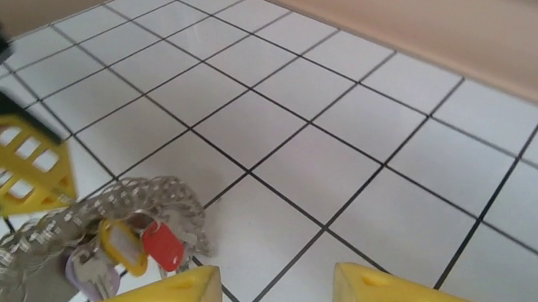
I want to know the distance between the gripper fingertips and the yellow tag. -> 16.0cm.
